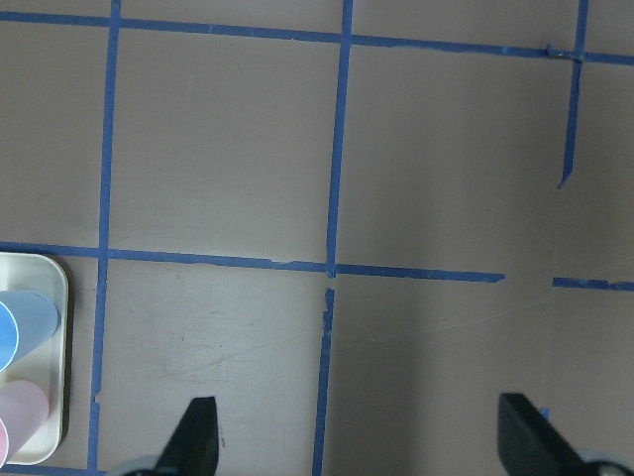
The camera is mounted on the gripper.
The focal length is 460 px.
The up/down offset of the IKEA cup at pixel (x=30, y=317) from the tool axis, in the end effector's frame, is 44 millimetres down.
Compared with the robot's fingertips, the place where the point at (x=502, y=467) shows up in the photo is lower.
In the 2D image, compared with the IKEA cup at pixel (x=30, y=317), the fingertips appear lower.
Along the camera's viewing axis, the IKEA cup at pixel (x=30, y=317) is 423 millimetres out.
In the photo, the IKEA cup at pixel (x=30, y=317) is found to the left of the gripper.
